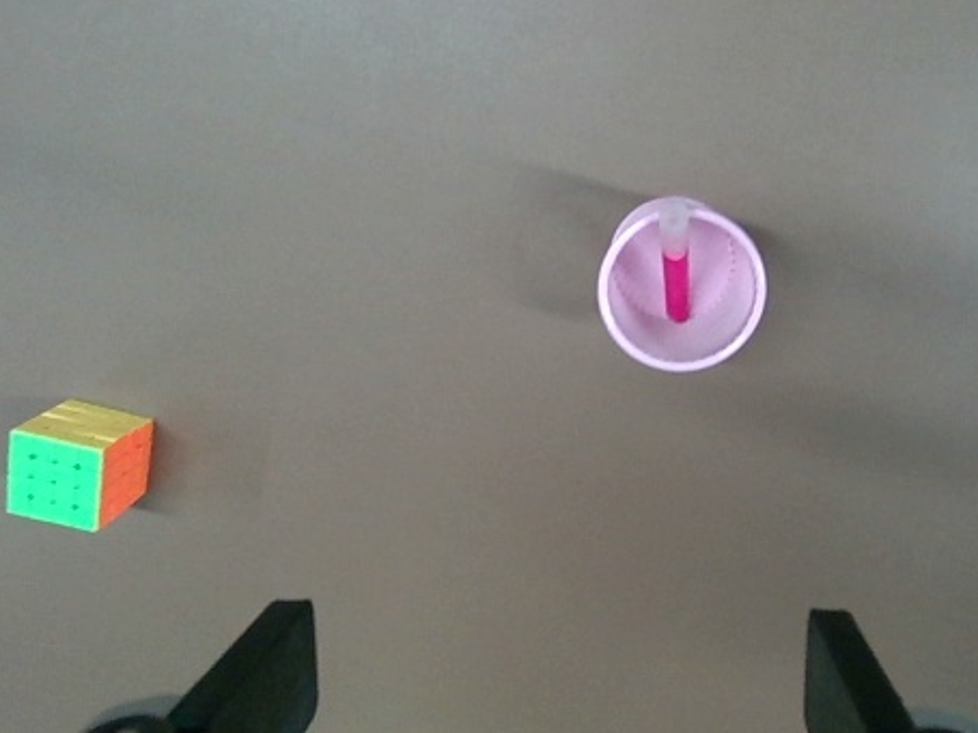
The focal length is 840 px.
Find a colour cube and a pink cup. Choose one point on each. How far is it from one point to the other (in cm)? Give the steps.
Colour cube: pixel (78, 460), depth: about 52.4 cm
Pink cup: pixel (634, 333), depth: about 49.2 cm
Gap across the image: about 36.0 cm
Depth gap = 52.4 - 49.2 = 3.2 cm
Total distance = sqrt(gap across the image^2 + depth gap^2) = sqrt(36.0^2 + 3.2^2) = 36.1 cm
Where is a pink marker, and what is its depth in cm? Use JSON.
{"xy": [677, 212], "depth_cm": 43.2}
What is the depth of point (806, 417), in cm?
57.0
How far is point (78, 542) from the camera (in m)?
0.606
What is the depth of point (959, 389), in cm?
56.3
